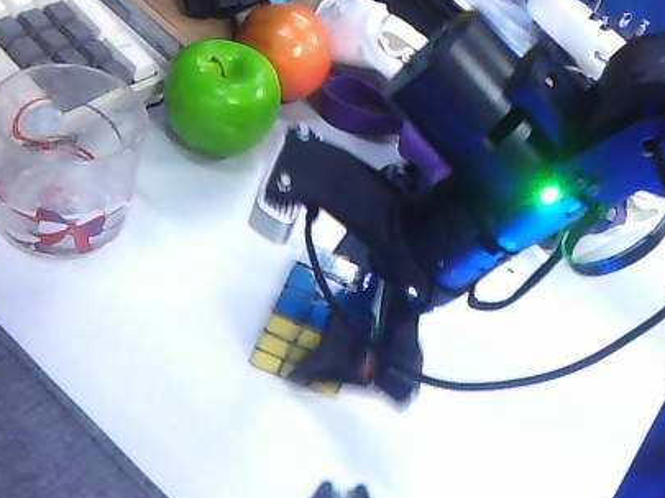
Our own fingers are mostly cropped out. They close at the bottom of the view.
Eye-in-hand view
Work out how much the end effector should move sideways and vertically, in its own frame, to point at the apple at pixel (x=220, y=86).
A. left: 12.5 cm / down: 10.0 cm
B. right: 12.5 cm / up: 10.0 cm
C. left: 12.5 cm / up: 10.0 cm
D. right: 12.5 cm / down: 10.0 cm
A. left: 12.5 cm / down: 10.0 cm
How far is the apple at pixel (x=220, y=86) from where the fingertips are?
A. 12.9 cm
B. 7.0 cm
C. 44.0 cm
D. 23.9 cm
C. 44.0 cm
